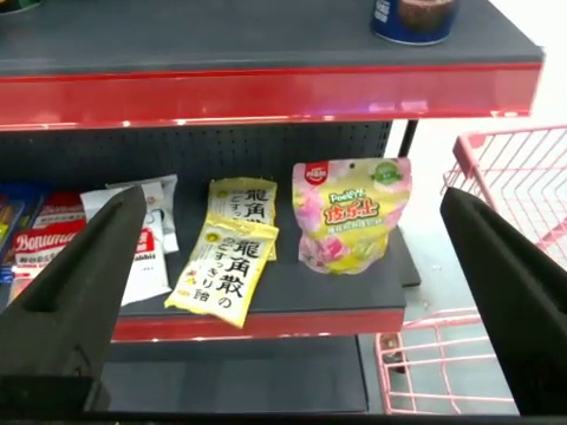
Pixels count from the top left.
Subtracting the depth of the surface at (x=141, y=331) from that of the surface at (x=157, y=361) gives 343 mm.
Seen from the camera, the surface at (x=334, y=44) lies at a depth of 299 mm.
The surface at (x=363, y=355) has a depth from the camera of 1021 mm.
From the viewpoint of this photo, the surface at (x=317, y=143) is 730 mm away.
The surface at (x=556, y=312) and the surface at (x=438, y=27) differ in depth, and the closer of them is the surface at (x=556, y=312).
Straight-line distance, the surface at (x=556, y=312) to the surface at (x=334, y=44): 266 mm.
